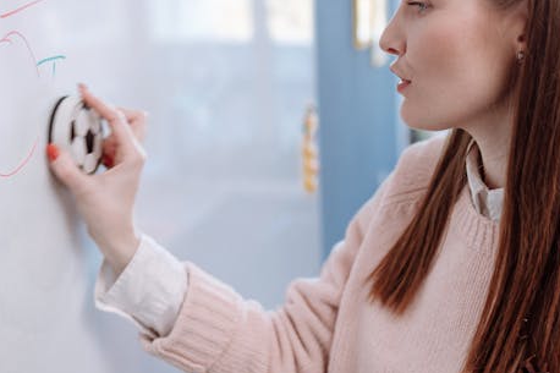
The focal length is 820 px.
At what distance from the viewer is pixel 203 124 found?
1.12 meters

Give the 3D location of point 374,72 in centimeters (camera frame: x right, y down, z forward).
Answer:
(37, -44, 313)

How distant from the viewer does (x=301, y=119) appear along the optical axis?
171 centimetres

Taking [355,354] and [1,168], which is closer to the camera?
[1,168]

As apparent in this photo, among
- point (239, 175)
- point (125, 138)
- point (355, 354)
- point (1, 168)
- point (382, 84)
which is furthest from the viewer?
point (382, 84)

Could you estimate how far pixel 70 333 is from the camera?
833 mm

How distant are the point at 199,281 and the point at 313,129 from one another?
88 centimetres

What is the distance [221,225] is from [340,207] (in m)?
1.37

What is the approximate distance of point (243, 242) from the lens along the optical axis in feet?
4.47

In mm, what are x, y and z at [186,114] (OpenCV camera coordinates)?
(-122, -94, 1064)

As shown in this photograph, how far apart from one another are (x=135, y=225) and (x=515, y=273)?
42 centimetres

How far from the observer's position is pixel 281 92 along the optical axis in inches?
60.3

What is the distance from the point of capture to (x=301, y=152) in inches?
68.3

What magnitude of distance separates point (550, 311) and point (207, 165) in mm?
504

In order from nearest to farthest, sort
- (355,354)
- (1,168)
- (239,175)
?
(1,168)
(355,354)
(239,175)

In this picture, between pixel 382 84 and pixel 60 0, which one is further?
pixel 382 84

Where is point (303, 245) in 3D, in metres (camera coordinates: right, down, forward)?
(0.05, 0.13, 1.84)

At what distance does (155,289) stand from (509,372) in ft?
1.29

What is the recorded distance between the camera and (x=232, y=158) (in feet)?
4.14

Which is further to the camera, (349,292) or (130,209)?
(349,292)

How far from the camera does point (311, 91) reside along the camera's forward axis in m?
1.81

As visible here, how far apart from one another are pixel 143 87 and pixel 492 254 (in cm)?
45

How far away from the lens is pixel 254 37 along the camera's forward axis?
52.9 inches
